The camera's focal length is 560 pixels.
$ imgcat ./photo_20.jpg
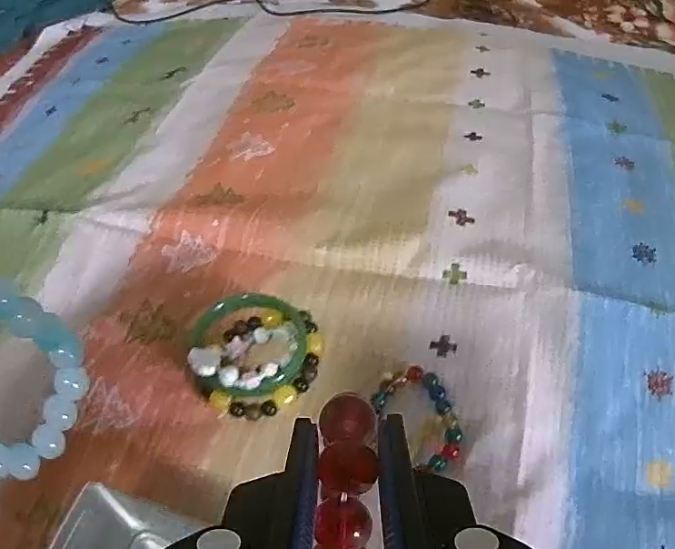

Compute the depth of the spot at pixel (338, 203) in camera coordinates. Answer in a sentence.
I'd say 16.8 inches.
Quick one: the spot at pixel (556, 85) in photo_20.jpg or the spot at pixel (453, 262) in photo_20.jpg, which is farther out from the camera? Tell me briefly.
Probably the spot at pixel (556, 85) in photo_20.jpg.
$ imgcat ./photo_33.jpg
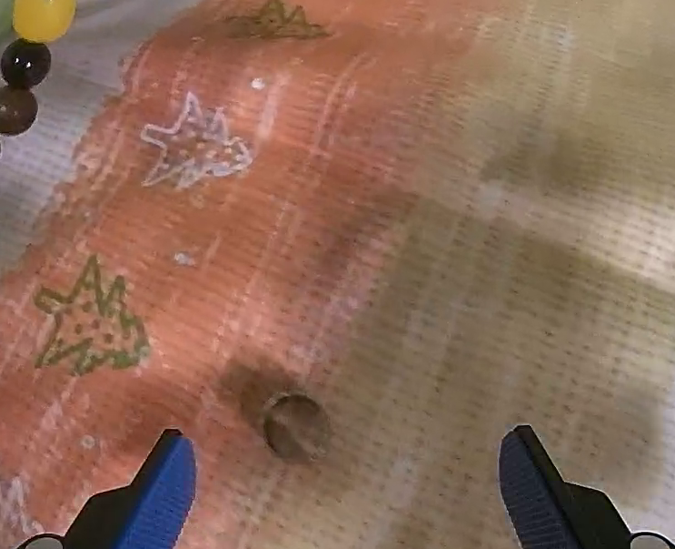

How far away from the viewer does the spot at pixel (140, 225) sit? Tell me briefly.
6.7 inches from the camera.
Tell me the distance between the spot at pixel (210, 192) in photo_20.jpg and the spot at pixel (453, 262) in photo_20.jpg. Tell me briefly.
roughly 8.0 inches
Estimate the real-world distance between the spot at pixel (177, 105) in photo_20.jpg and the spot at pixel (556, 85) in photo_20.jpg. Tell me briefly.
approx 15.5 inches
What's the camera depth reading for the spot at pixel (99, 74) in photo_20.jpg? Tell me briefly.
24.0 inches or so.
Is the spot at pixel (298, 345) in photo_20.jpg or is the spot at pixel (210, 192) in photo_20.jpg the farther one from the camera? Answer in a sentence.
The spot at pixel (210, 192) in photo_20.jpg is further away.
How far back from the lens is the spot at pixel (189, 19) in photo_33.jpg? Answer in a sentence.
I'd say 8.1 inches.
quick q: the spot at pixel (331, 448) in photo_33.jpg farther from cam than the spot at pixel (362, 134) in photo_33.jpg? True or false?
False.
